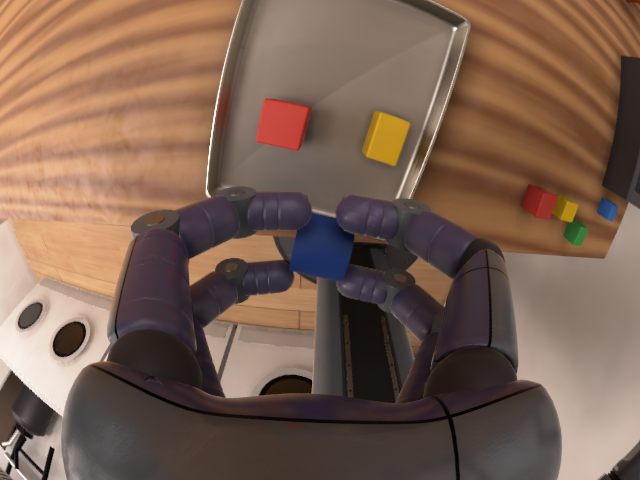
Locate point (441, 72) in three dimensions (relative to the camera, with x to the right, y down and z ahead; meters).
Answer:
(0.104, -0.144, 0.163)

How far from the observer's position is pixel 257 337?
57.31 inches

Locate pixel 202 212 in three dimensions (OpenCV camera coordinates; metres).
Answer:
(-0.047, -0.011, 0.093)

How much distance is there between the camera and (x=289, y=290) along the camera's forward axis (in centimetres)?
136.2

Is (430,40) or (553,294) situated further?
(553,294)

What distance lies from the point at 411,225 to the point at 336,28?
17.2 centimetres

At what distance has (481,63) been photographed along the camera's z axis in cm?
15.6

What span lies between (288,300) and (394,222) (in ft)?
4.461

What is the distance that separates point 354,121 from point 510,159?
6.82 inches

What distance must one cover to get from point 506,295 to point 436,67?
199 millimetres

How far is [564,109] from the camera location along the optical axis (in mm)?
160

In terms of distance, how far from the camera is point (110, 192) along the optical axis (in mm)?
229

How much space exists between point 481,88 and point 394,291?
20.6 cm

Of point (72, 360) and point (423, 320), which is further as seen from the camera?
point (72, 360)

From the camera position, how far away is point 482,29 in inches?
5.39

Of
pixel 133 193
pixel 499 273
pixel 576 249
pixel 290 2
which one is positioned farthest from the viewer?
pixel 576 249

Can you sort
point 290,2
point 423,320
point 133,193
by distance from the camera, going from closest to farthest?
1. point 423,320
2. point 290,2
3. point 133,193

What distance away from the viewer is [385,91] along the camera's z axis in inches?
6.99

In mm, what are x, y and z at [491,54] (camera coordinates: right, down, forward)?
(161, -174, 149)

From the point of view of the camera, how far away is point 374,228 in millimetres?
112

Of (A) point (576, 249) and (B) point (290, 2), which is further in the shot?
(A) point (576, 249)

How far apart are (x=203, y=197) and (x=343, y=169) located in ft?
0.467

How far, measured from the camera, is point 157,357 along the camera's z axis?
3.7 centimetres
